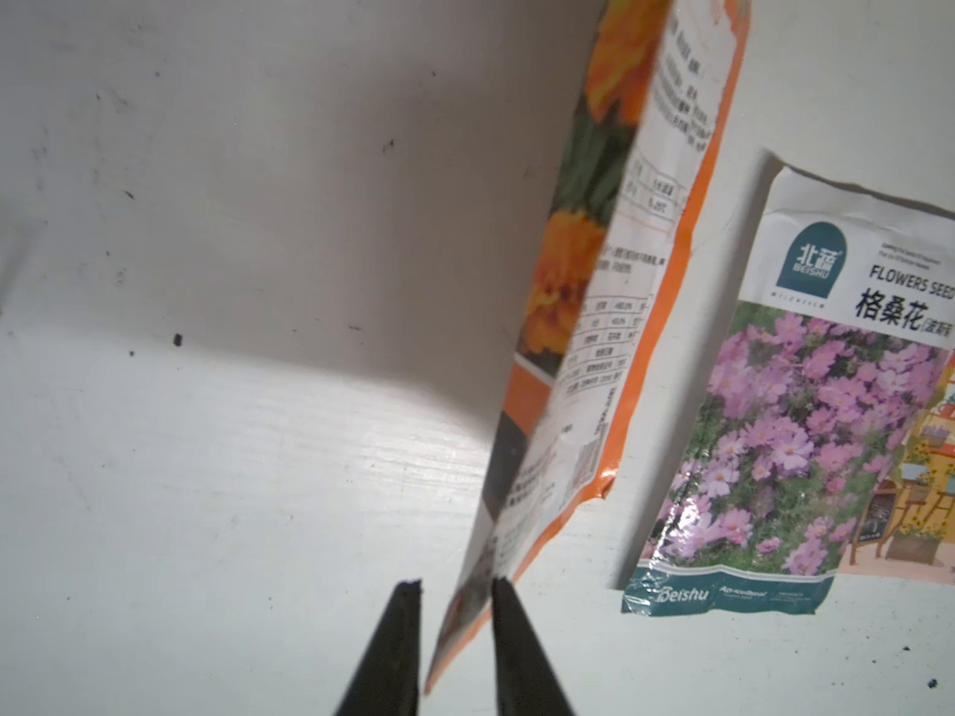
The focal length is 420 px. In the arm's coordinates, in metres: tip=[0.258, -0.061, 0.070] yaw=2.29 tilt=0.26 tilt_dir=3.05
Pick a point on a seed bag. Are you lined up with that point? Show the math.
Seed bag: pixel (863, 271)
Where the gripper would land: (424, 464)
Gap right in the picture ≈ 0.162 m
Gap up in the picture ≈ 0.062 m
Picture right, in the arm's axes = (cos(yaw), sin(yaw)) = (cos(2.29), sin(2.29)) = (-0.659, 0.752)
Picture up, in the arm's axes = (-sin(yaw), cos(yaw)) = (-0.752, -0.659)
Move = gap right × picture right + gap up × picture up = 0.162 × (-0.659, 0.752) + 0.062 × (-0.752, -0.659) = (-0.153, 0.081) m
New position = tip + move = (0.258, -0.061) + (-0.153, 0.081) = (0.105, 0.020) m
Length of the move = √((-0.153)² + 0.081²) = 0.173 m
Lined up (within 0.02 m)? 0.173 ≥ 0.02, so no
